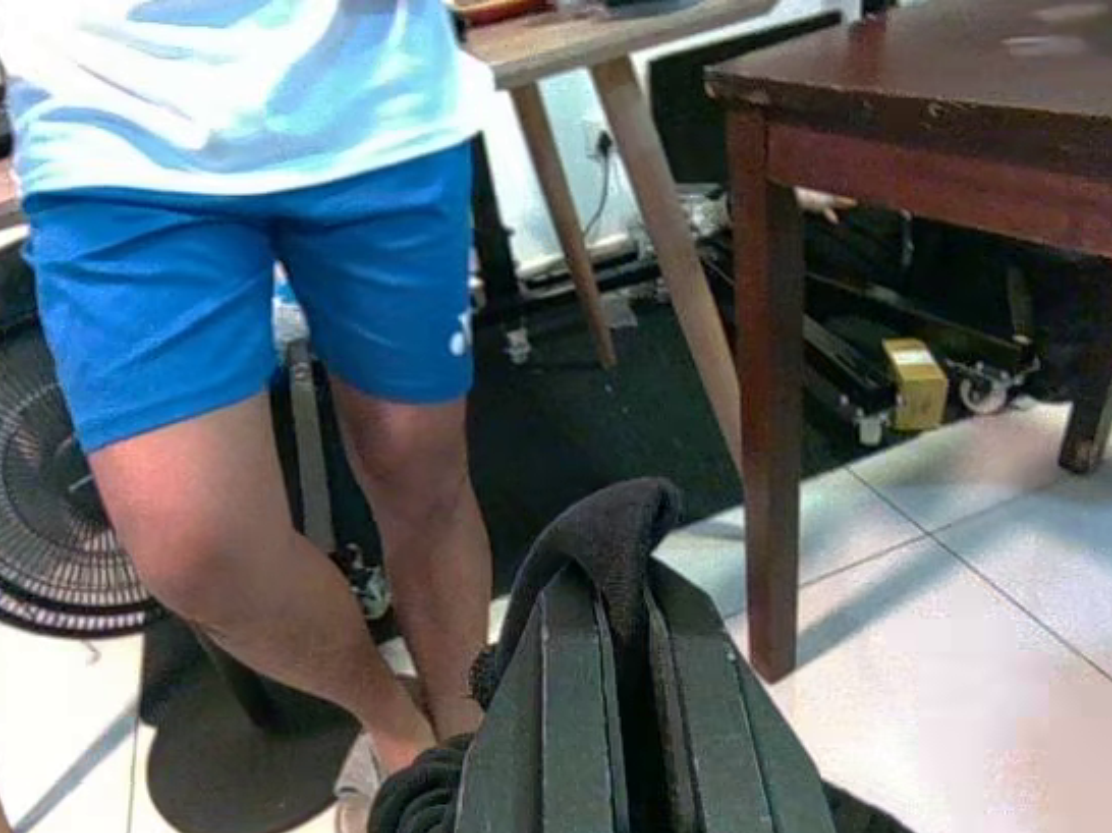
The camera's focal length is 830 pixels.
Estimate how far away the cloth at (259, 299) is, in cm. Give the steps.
True size ~ 29.2 cm
Edges: (43, 325), (464, 276)
Apparent size = sqrt((464 - 43)**2 + (325 - 276)**2) = 424 px
Depth = focal length * true size / apparent size = 830 * 29.2 / 424 = 57.2 cm
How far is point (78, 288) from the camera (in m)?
0.52
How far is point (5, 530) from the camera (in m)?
0.76
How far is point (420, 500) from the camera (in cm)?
72.3
